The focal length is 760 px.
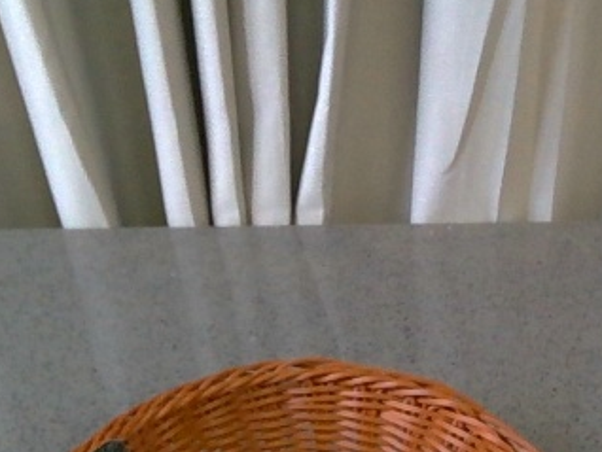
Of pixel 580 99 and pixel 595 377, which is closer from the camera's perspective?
pixel 595 377

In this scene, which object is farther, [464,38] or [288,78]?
[288,78]

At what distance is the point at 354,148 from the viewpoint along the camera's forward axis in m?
0.640

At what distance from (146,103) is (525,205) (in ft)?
1.088

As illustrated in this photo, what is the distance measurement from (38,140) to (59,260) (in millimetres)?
101

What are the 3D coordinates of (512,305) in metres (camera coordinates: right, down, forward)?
(0.154, 0.058, 0.535)

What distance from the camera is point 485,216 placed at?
25.25 inches

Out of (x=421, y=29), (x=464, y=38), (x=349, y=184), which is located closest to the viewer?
(x=464, y=38)

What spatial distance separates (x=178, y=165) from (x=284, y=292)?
153mm

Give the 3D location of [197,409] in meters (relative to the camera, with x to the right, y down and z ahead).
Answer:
(-0.050, 0.091, 0.372)

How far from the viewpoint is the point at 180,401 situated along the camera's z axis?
1.213 ft

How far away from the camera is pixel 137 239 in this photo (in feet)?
2.193

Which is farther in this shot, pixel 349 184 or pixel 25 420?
pixel 349 184

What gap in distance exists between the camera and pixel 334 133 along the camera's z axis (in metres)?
0.616

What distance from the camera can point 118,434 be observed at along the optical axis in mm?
353

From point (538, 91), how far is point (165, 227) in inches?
13.29

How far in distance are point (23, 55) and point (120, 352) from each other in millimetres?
251

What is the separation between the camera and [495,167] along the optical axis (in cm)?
61.2

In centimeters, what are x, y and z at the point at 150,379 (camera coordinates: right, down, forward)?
(-9.7, 10.0, 49.4)

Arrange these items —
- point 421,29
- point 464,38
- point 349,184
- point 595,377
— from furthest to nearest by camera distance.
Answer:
1. point 349,184
2. point 421,29
3. point 464,38
4. point 595,377

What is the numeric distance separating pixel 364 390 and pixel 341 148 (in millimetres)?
305

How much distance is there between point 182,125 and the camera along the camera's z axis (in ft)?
2.077

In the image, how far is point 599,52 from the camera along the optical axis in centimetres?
57.8
